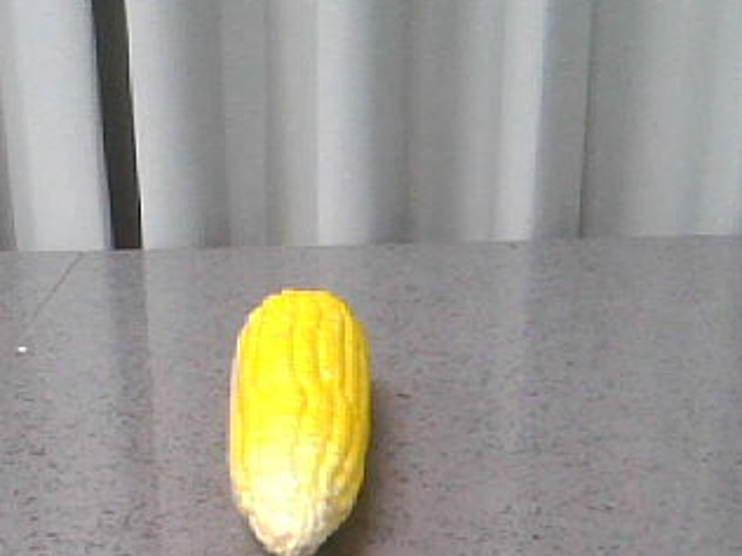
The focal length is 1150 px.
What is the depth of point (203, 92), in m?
0.723
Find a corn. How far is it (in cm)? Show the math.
Location: (299, 390)
Endpoints: (231, 424), (369, 424)
Size in pixels = 369 - 231 = 138 px
True size ≈ 4.5 cm
Depth = focal length · true size / size in pixels = 1150 · 4.5 / 138 = 37.5 cm
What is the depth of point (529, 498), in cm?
38.6
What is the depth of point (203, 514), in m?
0.384
